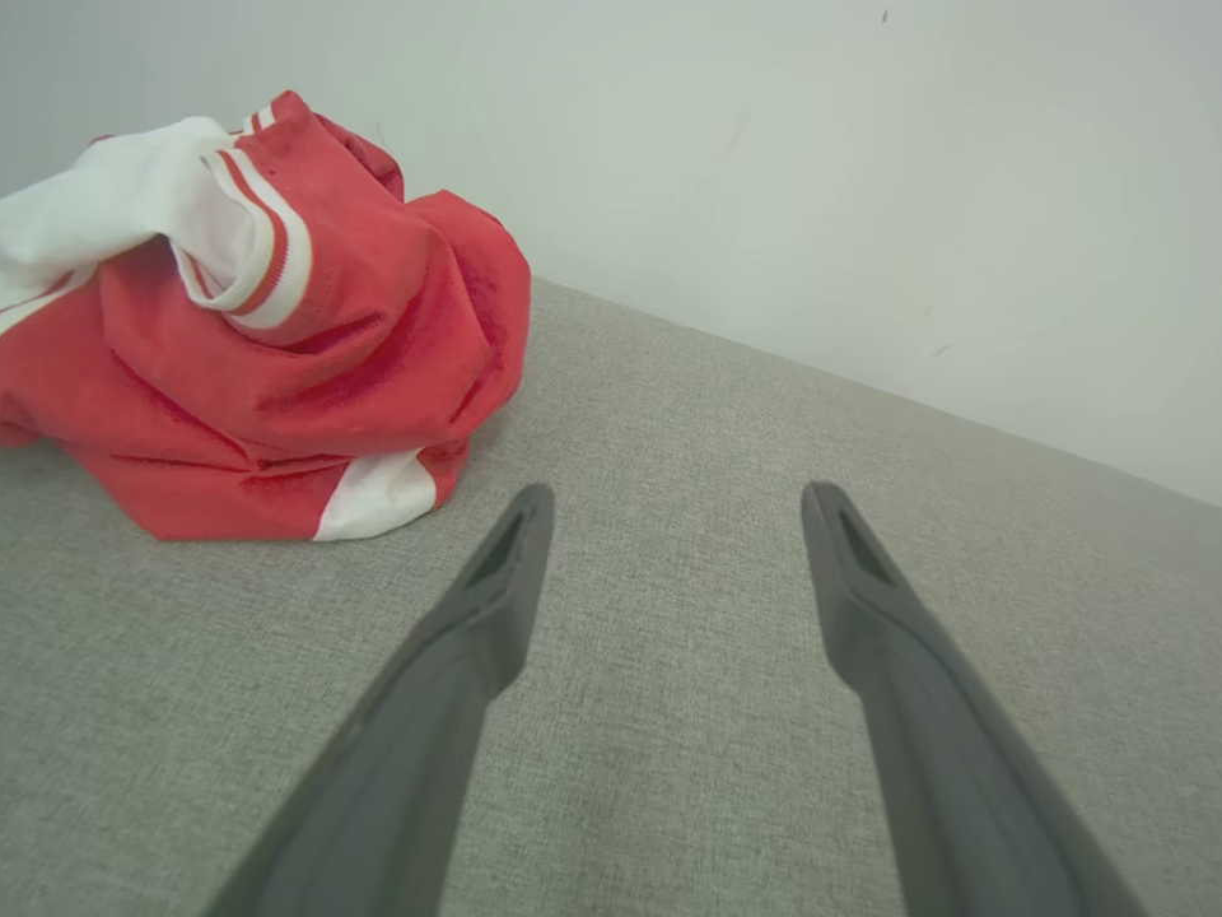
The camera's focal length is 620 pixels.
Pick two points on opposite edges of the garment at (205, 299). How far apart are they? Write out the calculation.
Physical size ≈ 13.0 cm
Endpoints: (155, 533), (242, 129)
Apparent size = √((242 - 155)² + (533 - 129)²) = 413 px
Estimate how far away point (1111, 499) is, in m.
0.423
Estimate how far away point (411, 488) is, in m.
0.222
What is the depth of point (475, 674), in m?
0.077
